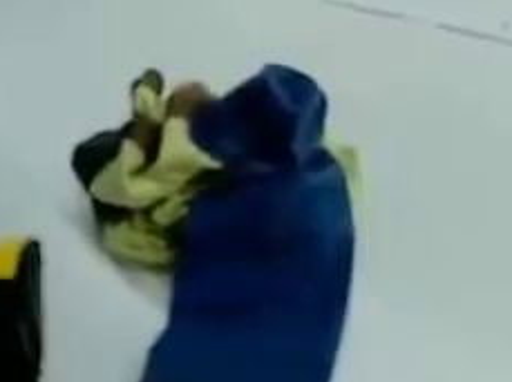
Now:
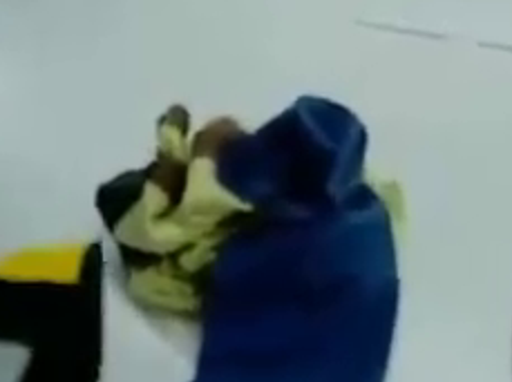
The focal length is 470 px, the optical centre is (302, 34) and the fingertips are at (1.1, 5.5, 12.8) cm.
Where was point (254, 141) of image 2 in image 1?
[223, 105]
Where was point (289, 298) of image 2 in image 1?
[254, 250]
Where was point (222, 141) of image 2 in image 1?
[194, 104]
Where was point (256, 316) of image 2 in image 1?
[224, 267]
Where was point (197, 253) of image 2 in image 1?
[170, 208]
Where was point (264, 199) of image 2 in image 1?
[233, 158]
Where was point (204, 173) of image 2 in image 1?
[178, 132]
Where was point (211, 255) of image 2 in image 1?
[183, 210]
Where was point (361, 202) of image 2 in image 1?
[319, 164]
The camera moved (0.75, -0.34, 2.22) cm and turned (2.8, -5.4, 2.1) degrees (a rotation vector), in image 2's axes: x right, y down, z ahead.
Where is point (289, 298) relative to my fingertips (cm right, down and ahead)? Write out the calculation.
Same point in image 1: (254, 250)
Lens distortion: too large to triangulate
Depth by eye ≈ 21.9 cm
Right of the camera ≈ -0.7 cm
Down from the camera ≈ 13.9 cm
Offset = (right, down, depth) - fingertips = (-0.7, 13.9, 21.9) - (1.1, 5.5, 12.8) = (-1.8, 8.4, 9.1) cm
Between the fingers? no
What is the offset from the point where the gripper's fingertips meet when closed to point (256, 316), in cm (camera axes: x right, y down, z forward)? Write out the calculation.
Same point in image 1: (224, 267)
Lens distortion: too large to triangulate
Depth by eye ≈ 21.6 cm
Right of the camera ≈ -2.5 cm
Down from the camera ≈ 15.0 cm
Offset = (right, down, depth) - fingertips = (-2.5, 15.0, 21.6) - (1.1, 5.5, 12.8) = (-3.6, 9.5, 8.8) cm
Between the fingers? no
